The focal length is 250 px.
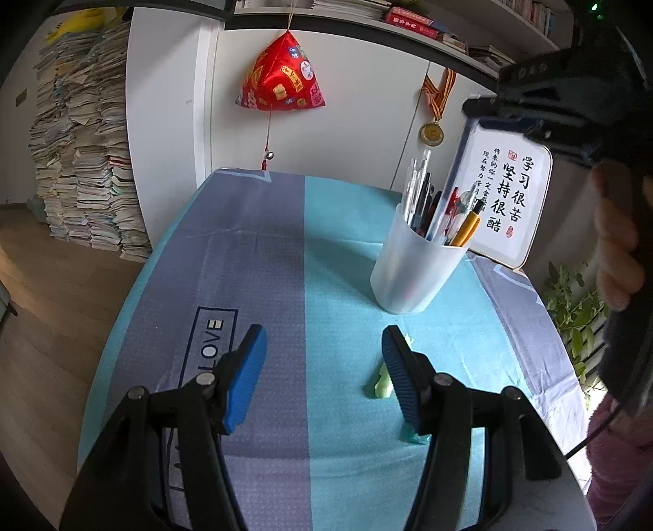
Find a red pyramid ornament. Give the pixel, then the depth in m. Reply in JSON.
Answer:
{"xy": [282, 78], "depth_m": 0.354}

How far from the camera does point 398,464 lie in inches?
5.42

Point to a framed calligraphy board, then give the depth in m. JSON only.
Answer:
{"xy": [506, 196], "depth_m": 0.327}

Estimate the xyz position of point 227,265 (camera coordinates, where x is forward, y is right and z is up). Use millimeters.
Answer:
(249, -106, 1)

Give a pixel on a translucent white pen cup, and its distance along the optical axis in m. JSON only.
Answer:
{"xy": [412, 266], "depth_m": 0.204}

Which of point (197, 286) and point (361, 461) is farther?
point (197, 286)

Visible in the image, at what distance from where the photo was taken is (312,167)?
2.062 ft

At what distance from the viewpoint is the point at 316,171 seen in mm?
636

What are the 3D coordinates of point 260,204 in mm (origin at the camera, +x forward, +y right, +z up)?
(340, -96, 88)

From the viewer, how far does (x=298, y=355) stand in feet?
0.642

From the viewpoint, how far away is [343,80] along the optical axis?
467mm

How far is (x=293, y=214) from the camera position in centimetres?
33.9

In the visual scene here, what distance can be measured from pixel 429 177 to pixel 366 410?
215 mm

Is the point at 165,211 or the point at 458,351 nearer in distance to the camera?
the point at 458,351

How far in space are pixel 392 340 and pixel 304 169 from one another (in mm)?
614

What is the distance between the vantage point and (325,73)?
45.4cm

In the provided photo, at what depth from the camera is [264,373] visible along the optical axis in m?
0.177

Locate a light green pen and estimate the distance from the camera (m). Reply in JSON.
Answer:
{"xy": [382, 384], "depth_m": 0.179}

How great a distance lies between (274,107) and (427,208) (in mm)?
414

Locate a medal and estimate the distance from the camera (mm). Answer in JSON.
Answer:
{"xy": [433, 133], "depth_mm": 546}

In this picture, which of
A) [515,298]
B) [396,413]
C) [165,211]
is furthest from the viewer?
[165,211]

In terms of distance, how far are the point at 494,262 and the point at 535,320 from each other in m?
0.124
